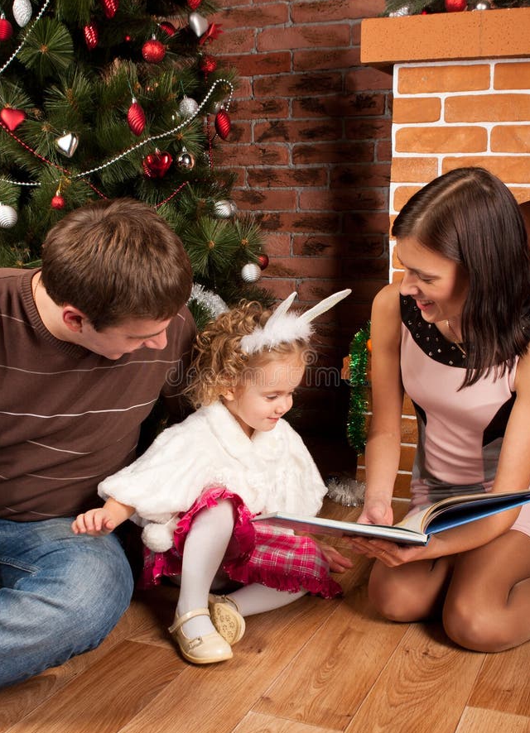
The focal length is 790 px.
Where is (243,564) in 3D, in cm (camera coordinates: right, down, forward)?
(-4, 40, 159)

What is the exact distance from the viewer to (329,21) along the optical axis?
107 inches

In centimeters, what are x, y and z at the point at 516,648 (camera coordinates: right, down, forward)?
(47, 53, 148)

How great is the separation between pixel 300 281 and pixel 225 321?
1400 mm

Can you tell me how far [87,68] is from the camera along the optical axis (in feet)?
6.38

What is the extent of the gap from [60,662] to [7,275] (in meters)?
0.66

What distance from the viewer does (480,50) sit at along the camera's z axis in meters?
2.04

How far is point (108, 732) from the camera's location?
47.5 inches

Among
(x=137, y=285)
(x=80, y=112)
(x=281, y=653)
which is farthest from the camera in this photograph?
(x=80, y=112)

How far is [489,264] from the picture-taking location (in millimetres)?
1354

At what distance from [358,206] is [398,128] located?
62 centimetres

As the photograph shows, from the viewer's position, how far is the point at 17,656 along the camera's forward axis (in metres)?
1.23

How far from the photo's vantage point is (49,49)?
5.85 feet

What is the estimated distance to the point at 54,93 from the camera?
186cm

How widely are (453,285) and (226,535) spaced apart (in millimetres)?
623

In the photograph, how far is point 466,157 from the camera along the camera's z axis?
215cm

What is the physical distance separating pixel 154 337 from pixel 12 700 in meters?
0.63

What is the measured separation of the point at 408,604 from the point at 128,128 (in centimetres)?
123

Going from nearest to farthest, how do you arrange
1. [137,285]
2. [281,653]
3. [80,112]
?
[137,285] → [281,653] → [80,112]

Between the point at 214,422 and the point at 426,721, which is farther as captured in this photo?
the point at 214,422

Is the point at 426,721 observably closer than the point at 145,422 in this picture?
Yes

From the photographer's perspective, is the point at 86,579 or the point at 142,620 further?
the point at 142,620

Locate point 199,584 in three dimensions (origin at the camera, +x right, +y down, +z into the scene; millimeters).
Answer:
(-122, 405, 1466)
